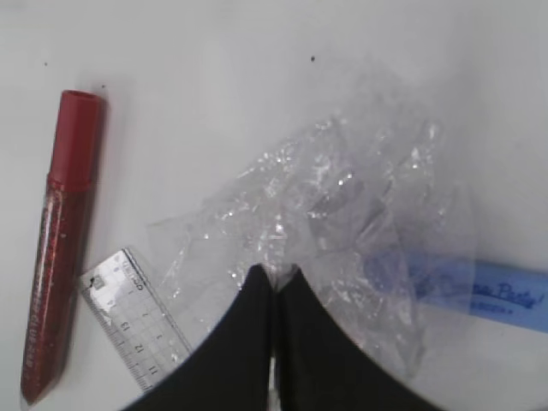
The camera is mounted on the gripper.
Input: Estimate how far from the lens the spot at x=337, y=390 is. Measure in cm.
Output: 6.4 centimeters
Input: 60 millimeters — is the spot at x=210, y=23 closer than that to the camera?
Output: No
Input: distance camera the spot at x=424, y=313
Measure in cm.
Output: 13.9 centimeters
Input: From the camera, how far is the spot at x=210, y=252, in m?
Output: 0.151 meters
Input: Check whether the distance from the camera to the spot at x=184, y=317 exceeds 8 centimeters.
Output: Yes
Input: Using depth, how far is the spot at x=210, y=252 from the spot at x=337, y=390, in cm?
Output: 9.3 centimeters
